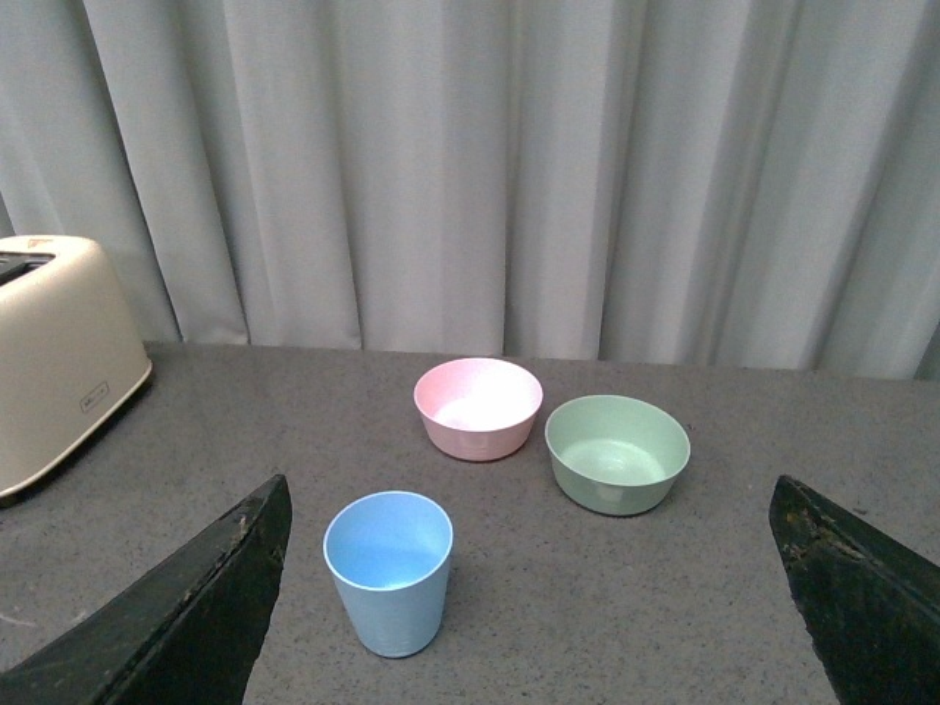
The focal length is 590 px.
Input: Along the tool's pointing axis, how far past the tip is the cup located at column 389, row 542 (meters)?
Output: 0.207 m.
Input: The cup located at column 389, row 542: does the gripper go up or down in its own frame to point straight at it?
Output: Down.
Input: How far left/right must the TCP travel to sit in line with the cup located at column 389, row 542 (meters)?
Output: Left by 0.064 m.
